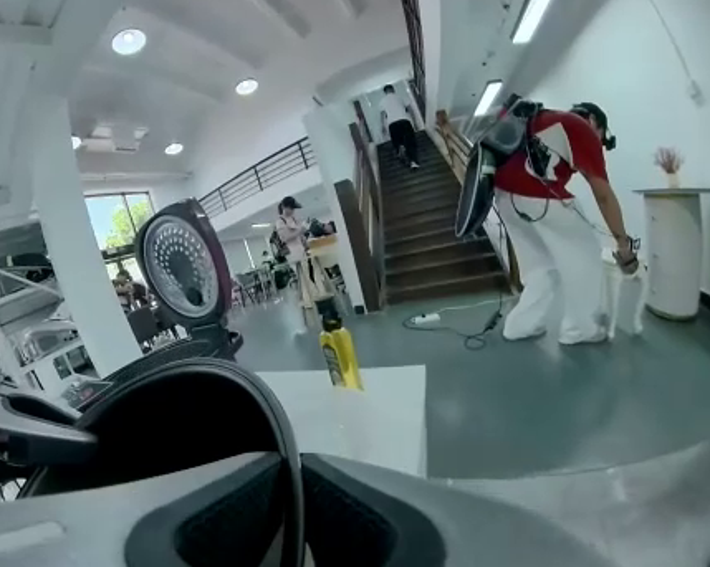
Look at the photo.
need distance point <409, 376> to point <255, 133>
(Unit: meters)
7.18
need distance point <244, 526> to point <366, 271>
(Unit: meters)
2.46
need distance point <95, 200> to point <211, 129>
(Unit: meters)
3.57
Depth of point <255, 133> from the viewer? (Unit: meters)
5.80
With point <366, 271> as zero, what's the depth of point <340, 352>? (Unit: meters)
-2.08
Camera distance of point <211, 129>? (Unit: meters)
5.68
